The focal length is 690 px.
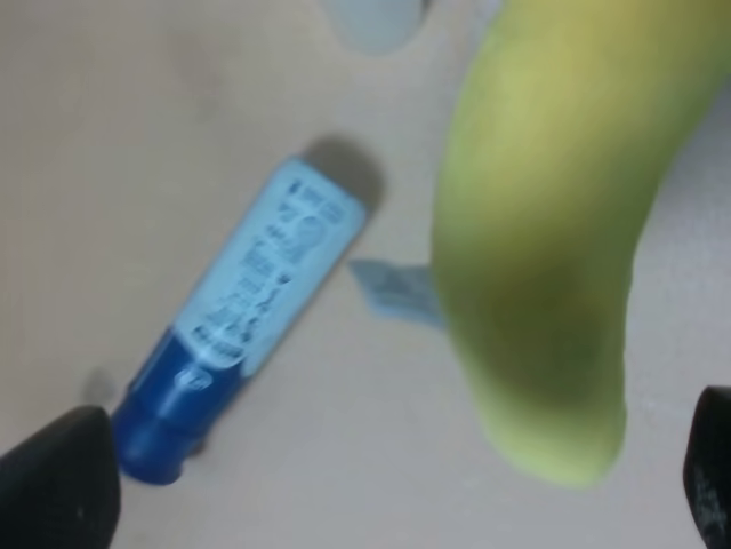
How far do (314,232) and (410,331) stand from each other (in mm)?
80

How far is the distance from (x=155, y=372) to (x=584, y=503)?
0.225m

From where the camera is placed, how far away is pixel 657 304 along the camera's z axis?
1.150 ft

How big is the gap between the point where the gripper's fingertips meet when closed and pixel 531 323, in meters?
0.050

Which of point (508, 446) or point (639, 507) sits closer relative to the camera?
point (508, 446)

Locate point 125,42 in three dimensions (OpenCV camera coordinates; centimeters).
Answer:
(-13.4, -12.8, 38.1)

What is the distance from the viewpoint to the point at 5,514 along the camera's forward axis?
91 mm

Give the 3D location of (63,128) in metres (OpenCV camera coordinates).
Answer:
(-0.171, -0.083, 0.387)

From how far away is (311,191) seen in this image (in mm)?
322

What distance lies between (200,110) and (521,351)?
274mm

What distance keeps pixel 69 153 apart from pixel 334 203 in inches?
6.52

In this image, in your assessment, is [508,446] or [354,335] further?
[354,335]

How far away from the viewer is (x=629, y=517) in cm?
35.4

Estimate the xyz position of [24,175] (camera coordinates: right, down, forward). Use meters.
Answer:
(-0.194, -0.057, 0.390)

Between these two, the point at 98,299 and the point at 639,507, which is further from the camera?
the point at 98,299

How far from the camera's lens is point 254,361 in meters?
0.344

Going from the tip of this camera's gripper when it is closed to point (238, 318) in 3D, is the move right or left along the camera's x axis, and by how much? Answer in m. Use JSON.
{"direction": "left", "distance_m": 0.067}

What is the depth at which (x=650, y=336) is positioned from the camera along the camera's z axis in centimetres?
35.1

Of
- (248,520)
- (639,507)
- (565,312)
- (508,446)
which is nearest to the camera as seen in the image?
(565,312)

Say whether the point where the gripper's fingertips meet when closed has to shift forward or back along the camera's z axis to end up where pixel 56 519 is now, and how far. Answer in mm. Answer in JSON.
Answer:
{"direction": "back", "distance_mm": 21}

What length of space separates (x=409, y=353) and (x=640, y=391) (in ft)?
0.386

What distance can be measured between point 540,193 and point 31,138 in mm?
337

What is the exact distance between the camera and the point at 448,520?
366 mm

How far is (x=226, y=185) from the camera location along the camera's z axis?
1.235 ft

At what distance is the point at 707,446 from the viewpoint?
0.378 feet

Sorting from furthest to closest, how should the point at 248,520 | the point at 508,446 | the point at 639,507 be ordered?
1. the point at 248,520
2. the point at 639,507
3. the point at 508,446

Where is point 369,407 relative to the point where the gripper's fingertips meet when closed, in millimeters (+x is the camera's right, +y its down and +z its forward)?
(-5, 39, 247)
